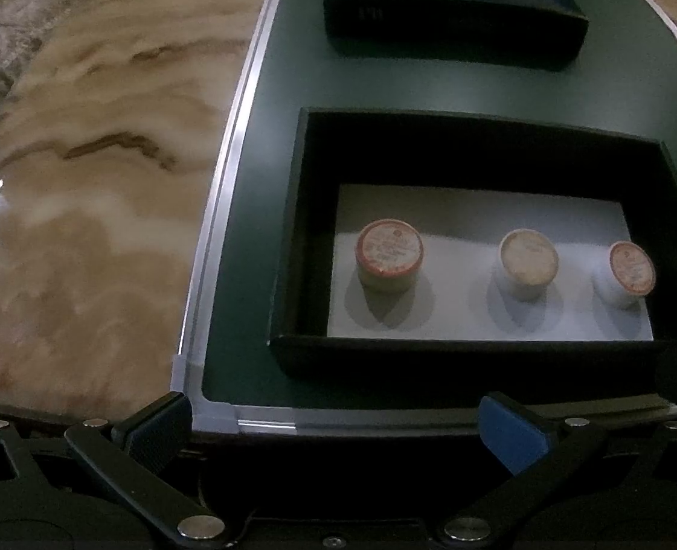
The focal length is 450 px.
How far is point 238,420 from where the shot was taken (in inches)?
9.34

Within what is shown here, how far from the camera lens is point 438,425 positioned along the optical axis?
232 mm

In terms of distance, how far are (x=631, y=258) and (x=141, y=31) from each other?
56.0 centimetres

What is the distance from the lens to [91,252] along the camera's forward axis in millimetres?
311

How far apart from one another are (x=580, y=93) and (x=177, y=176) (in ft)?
1.20

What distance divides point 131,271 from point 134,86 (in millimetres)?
228

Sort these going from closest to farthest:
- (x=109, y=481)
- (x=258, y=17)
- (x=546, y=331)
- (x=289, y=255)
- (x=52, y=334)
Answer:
(x=109, y=481), (x=289, y=255), (x=546, y=331), (x=52, y=334), (x=258, y=17)

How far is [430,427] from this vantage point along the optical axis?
23.2cm

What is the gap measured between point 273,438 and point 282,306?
8.1 cm

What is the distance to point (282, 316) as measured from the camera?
0.675 ft

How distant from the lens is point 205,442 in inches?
9.40

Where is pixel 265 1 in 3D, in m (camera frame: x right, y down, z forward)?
(-0.081, -0.310, 0.439)

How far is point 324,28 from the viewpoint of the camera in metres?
0.41

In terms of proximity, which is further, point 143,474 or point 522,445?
point 522,445

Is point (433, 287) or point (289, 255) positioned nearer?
point (289, 255)

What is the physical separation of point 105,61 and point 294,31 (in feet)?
0.75

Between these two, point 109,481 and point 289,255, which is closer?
point 109,481

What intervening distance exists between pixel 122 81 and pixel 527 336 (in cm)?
45.0

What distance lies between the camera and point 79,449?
7.6cm

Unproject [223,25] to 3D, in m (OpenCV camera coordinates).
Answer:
(-0.129, -0.285, 0.446)

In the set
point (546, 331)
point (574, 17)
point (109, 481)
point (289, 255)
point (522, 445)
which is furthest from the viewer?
point (574, 17)

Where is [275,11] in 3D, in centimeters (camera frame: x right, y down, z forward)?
(-6.8, -28.8, 43.0)

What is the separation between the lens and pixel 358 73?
0.37 m
